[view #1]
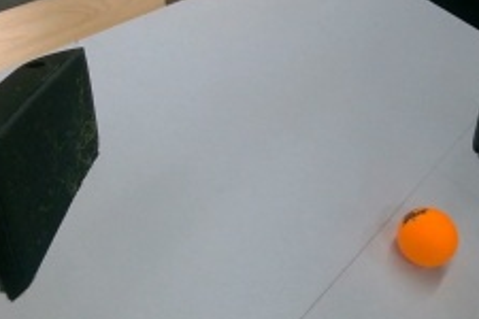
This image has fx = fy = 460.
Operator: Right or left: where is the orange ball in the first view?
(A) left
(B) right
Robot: B
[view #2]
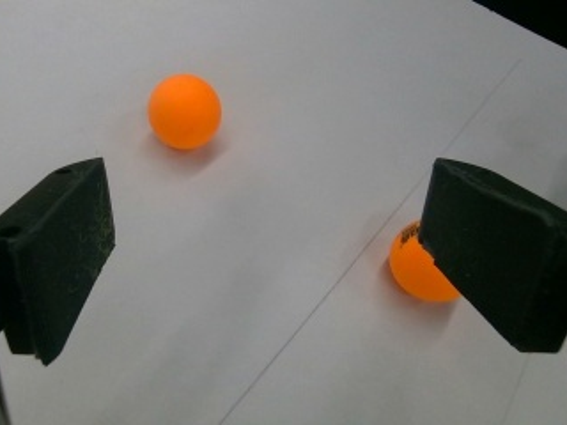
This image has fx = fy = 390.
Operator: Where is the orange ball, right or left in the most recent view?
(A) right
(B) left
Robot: B
